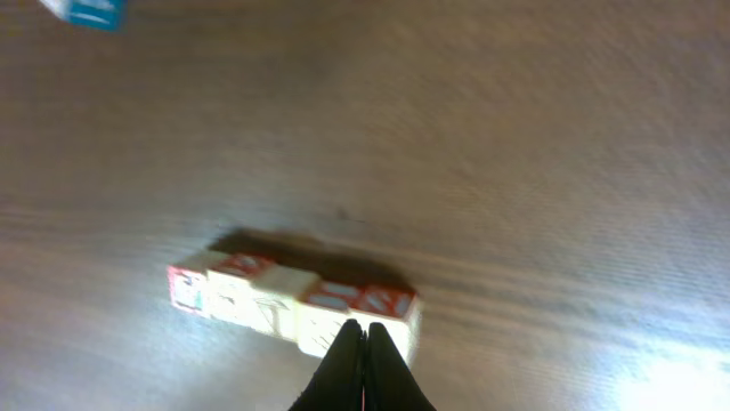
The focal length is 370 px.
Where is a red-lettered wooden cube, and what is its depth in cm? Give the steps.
Position in the image: (186, 275)
Edges: (181, 309), (201, 251)
Span in pixels = √((201 − 181)² + (309 − 251)²) = 61 px
True span ≈ 3.8 cm
Distance = focal length × true span ÷ span in pixels = 370 × 3.8 ÷ 61 = 23.0 cm
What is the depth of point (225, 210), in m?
0.239
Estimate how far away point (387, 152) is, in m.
0.191
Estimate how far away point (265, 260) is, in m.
0.234
